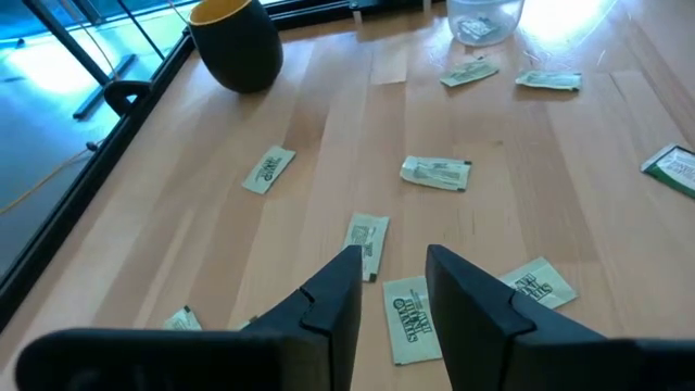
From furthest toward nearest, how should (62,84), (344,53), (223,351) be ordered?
(62,84), (344,53), (223,351)

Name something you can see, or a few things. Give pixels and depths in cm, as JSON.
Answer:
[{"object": "packet", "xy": [411, 318], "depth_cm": 25.5}]

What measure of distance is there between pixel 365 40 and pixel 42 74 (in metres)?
3.85

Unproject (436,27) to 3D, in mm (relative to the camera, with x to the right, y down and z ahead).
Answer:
(119, -239, 487)

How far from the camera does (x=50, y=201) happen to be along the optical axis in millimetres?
1907

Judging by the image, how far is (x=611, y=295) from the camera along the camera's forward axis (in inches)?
9.19

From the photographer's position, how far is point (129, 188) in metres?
0.42

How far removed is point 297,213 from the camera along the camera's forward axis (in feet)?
1.11

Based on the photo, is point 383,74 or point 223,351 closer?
point 223,351

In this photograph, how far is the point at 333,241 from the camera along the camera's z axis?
310 mm

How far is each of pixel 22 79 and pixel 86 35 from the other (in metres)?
0.73

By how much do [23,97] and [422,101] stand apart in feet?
12.42

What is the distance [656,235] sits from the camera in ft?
0.82

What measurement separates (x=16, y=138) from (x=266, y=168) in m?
3.09

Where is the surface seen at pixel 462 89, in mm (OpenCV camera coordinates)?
(126, -124, 396)

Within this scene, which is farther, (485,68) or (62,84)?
(62,84)

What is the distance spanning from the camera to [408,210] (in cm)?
31.3

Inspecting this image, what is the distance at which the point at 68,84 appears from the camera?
2.83 metres
